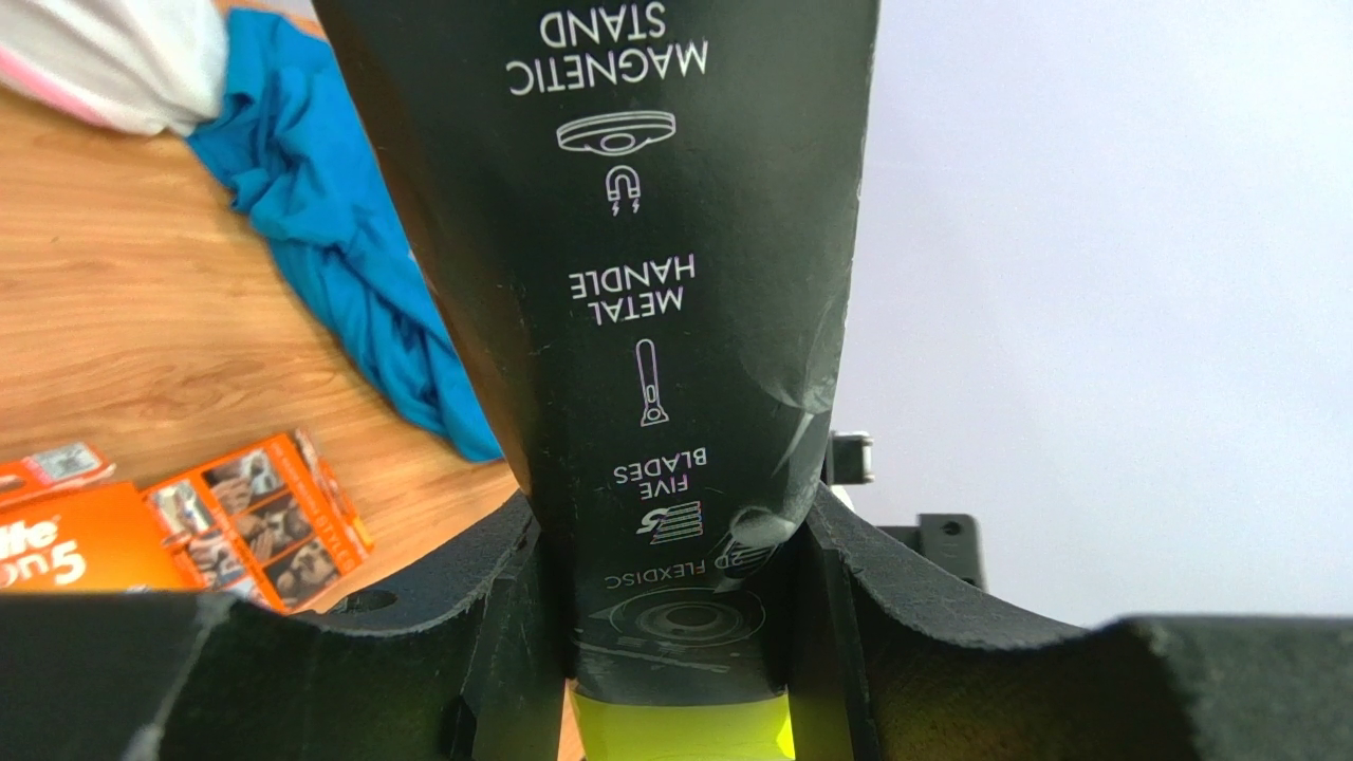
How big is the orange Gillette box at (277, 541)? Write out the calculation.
Actual size: about 9.8 cm
Edge pixels: (219, 458), (315, 594)
Size in pixels = sqrt((315 - 219)^2 + (594 - 458)^2) = 166 px
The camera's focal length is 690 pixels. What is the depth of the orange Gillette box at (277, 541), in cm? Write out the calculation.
Depth = focal length * actual size / size in pixels = 690 * 9.8 / 166 = 40.7 cm
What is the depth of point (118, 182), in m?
0.433
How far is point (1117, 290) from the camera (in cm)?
60.7
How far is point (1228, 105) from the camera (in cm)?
55.7
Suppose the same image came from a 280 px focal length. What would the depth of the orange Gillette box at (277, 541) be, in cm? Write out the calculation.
Depth = focal length * actual size / size in pixels = 280 * 9.8 / 166 = 16.5 cm
